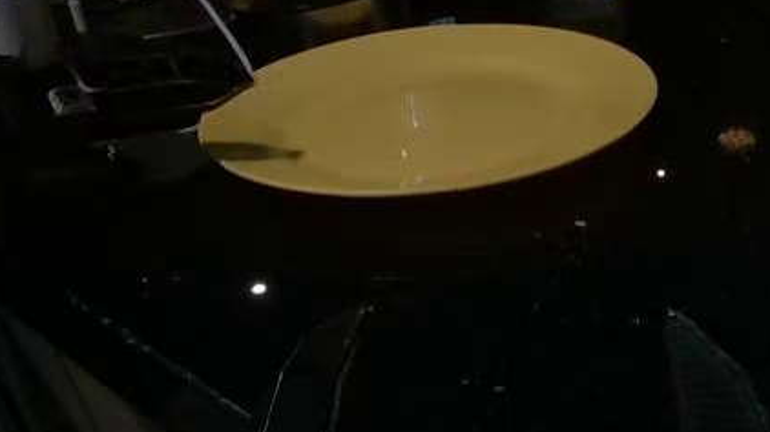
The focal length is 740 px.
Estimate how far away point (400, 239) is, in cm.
26.8
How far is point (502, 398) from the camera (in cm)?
19.4
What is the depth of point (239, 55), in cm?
40.9
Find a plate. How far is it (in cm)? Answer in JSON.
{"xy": [395, 93], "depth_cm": 38.7}
